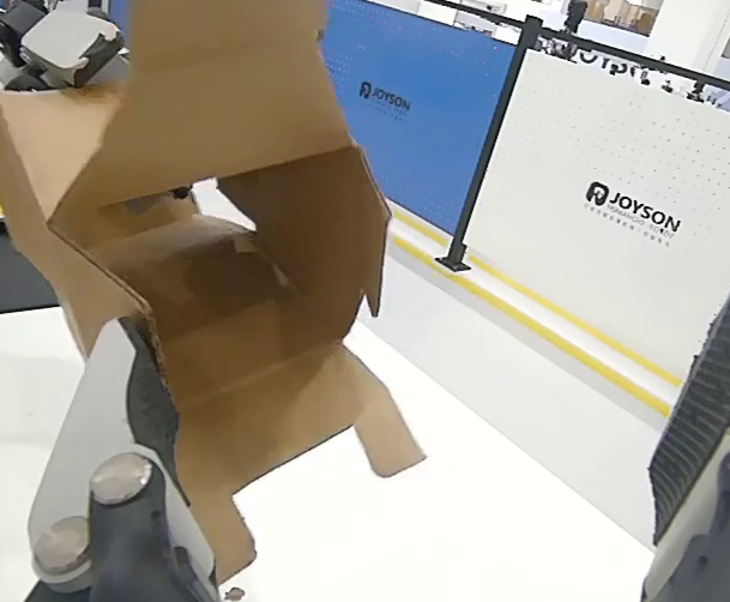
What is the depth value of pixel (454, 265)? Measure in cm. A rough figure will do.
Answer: 252 cm
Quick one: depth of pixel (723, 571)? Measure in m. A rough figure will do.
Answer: 0.06 m
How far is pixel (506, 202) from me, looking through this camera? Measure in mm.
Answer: 2335 mm
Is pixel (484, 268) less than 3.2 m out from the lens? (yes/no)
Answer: yes
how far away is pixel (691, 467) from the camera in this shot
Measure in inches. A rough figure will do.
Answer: 3 in
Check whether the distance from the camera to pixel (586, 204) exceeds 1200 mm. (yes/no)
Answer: yes
